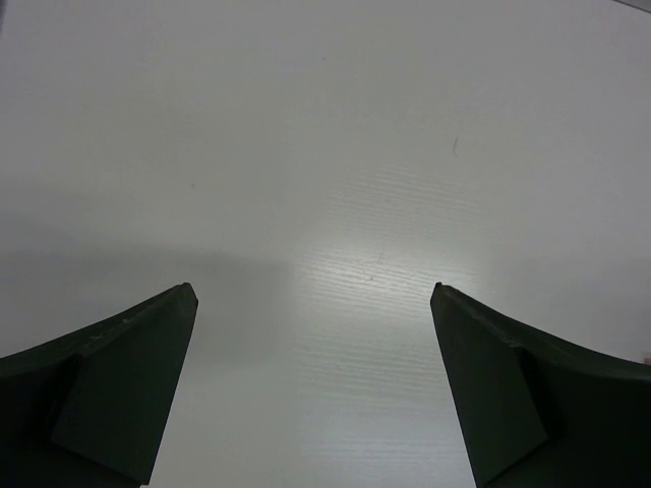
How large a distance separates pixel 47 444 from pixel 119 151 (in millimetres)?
244

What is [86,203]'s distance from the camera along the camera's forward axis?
0.27 metres

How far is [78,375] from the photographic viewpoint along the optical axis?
0.270 feet

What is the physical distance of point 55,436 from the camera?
0.248ft

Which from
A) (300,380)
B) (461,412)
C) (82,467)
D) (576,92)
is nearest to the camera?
(82,467)

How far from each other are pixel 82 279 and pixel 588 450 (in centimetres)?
29.0

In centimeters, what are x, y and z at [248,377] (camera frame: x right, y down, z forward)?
(-5.9, 9.7, 28.8)

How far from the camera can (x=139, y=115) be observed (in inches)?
10.99

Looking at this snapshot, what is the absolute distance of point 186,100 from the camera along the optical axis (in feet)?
0.94

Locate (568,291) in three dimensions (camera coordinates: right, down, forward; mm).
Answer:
(215, 42, 356)

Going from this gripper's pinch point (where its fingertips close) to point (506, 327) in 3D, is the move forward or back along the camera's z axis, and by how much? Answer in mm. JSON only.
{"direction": "back", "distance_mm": 51}

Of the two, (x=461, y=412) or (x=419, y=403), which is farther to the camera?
(x=419, y=403)

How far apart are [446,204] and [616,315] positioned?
20.1 cm

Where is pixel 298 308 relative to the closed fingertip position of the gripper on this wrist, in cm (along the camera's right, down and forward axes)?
(-1.6, 2.9, 15.0)

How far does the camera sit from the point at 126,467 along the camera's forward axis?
10.1cm

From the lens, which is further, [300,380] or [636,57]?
[636,57]

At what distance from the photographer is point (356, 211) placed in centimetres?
31.3

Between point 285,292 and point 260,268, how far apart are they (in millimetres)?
25

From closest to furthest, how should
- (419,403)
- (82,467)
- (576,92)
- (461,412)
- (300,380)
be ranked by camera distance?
(82,467), (461,412), (300,380), (419,403), (576,92)

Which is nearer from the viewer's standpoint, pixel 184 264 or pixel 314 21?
pixel 184 264

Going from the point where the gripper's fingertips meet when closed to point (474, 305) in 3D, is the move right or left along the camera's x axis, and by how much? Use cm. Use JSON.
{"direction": "right", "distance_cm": 4.9}

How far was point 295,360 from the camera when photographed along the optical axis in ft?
0.97

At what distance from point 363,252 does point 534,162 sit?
0.18 metres

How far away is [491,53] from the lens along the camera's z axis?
0.35 metres

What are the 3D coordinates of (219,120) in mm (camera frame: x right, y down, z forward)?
(-81, -91, 291)

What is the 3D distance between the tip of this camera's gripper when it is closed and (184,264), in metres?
0.16

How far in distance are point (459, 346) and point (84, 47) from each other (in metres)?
0.31
